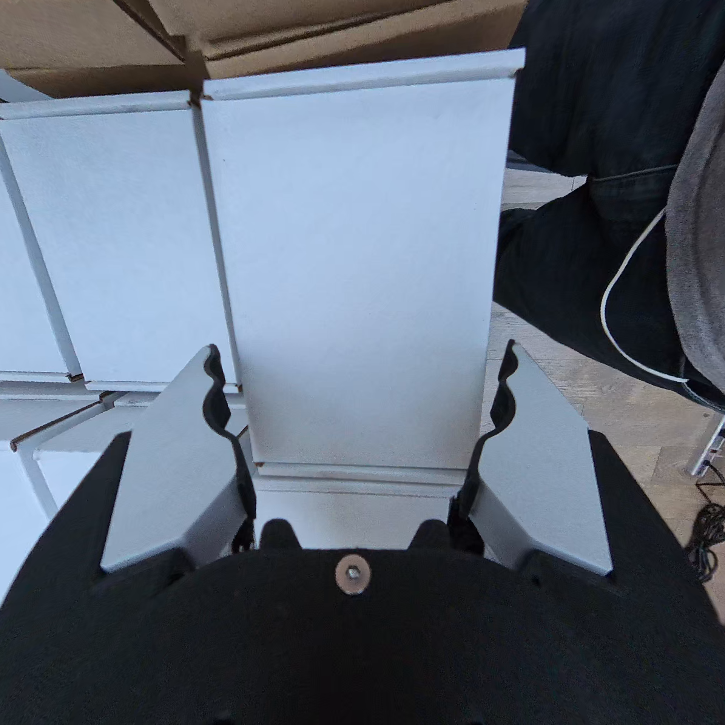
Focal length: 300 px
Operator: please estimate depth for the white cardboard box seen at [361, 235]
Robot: 4.4 inches.
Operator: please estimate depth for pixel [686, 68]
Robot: 8.2 inches.
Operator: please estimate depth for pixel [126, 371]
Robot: 7.8 inches.
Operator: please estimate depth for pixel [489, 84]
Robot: 3.8 inches.
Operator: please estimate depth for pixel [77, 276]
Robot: 7.1 inches.
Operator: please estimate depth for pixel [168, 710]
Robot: 1.5 inches.
